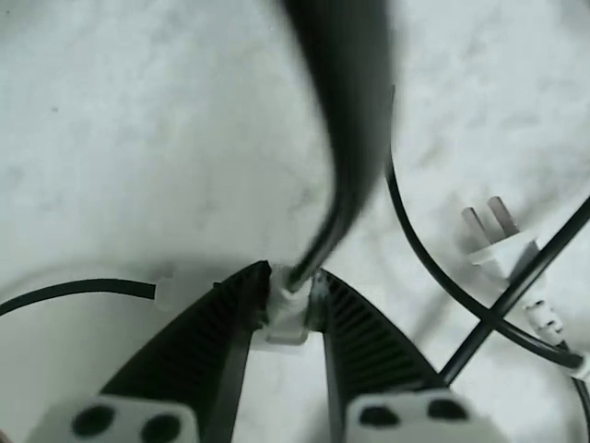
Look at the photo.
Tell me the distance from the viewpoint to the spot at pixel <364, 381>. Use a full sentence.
The photo places the spot at pixel <364, 381> at a depth of 0.086 m.

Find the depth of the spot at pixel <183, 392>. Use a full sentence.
The scene depth at the spot at pixel <183, 392> is 0.082 m.

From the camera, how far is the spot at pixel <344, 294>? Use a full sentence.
The photo places the spot at pixel <344, 294> at a depth of 0.118 m.

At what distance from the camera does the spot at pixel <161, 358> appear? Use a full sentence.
The spot at pixel <161, 358> lies at roughly 0.091 m from the camera.

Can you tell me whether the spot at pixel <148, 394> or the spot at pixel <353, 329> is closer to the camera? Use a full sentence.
Weighing the spot at pixel <148, 394> against the spot at pixel <353, 329> for camera distance, the nearer is the spot at pixel <148, 394>.

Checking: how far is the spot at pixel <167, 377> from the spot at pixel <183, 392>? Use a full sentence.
The straight-line distance between the spot at pixel <167, 377> and the spot at pixel <183, 392> is 0.006 m.

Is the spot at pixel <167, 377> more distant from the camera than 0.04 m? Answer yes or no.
Yes.

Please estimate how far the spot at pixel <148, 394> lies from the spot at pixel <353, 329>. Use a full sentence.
The spot at pixel <148, 394> and the spot at pixel <353, 329> are 0.049 m apart.

